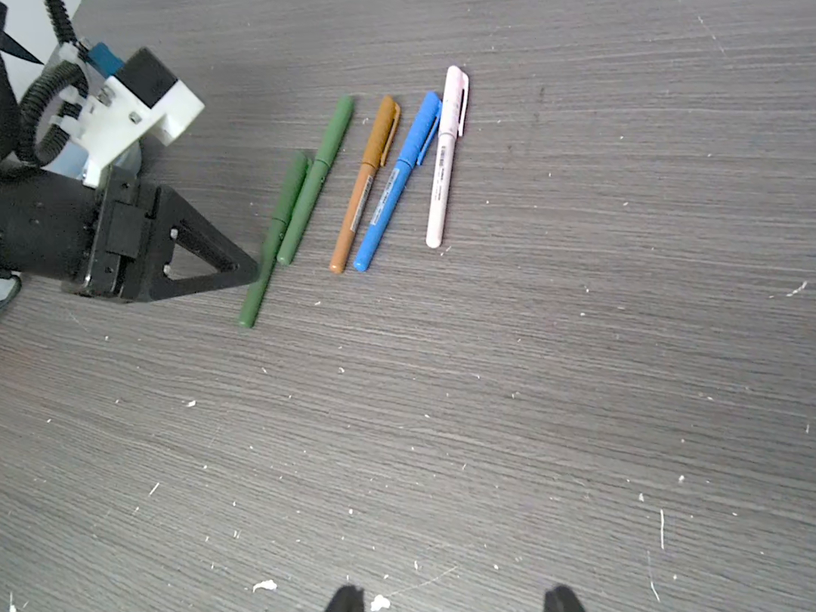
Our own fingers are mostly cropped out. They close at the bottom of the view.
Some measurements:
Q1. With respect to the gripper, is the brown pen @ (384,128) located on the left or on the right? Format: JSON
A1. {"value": "left"}

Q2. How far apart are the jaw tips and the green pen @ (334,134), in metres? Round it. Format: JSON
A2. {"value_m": 0.38}

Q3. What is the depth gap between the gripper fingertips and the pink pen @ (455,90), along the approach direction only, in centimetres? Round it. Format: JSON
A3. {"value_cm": 35}

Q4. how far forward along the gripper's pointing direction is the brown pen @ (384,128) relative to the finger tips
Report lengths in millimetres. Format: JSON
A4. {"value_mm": 349}

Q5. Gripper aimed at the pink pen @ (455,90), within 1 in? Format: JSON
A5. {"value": false}

